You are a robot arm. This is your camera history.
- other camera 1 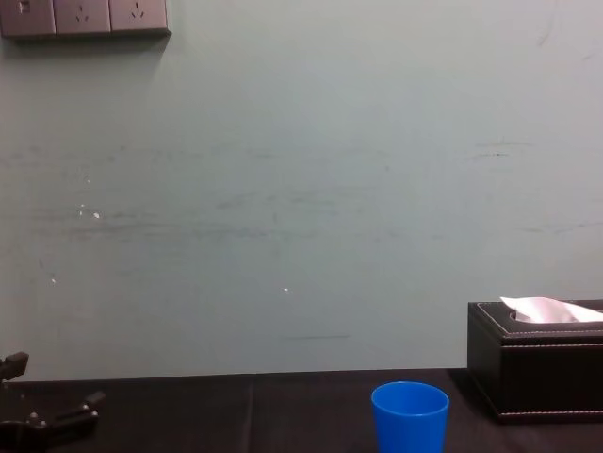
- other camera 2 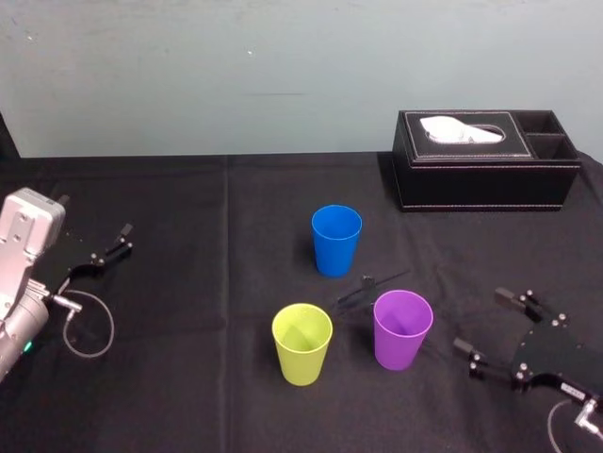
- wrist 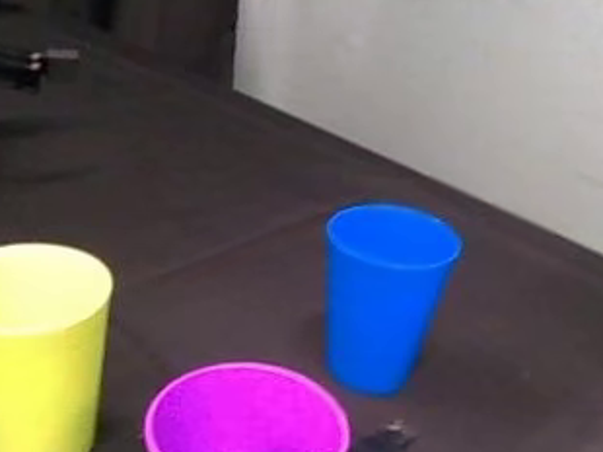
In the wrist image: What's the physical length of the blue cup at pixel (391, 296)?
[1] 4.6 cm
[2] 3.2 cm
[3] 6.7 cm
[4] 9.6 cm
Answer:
4
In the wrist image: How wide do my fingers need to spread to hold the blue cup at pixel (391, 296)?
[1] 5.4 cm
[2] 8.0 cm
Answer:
1
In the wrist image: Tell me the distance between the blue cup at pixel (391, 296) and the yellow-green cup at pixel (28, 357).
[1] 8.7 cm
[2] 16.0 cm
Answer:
2
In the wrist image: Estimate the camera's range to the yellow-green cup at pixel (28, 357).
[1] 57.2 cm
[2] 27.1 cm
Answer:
2
